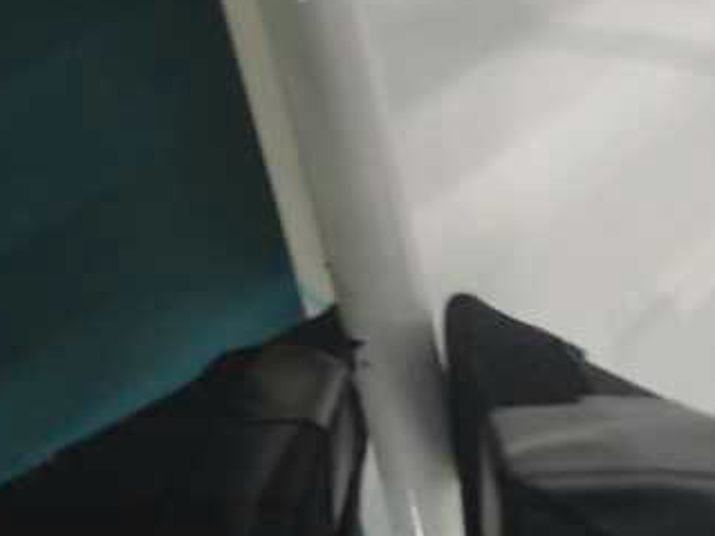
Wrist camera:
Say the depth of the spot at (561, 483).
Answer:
10.0 cm
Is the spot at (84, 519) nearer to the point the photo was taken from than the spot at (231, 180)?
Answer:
yes
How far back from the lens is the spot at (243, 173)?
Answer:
16.7 cm
